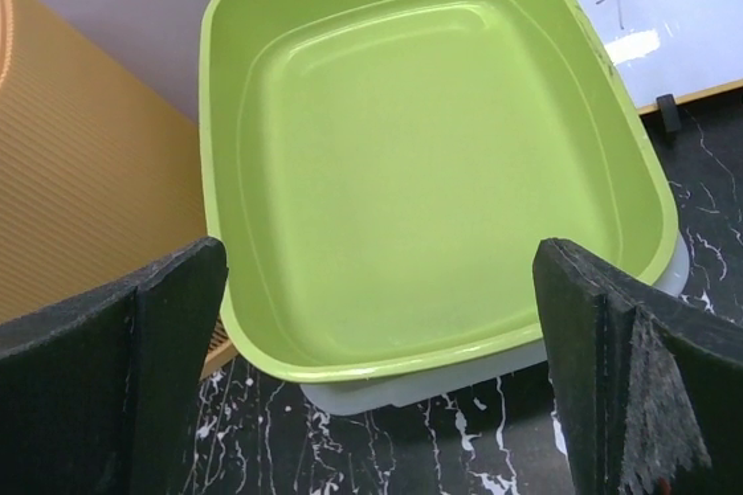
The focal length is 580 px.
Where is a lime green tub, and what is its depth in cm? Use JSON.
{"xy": [427, 138], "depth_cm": 47.2}
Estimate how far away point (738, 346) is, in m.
0.076
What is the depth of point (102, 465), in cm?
8.7
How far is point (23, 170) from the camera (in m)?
0.336
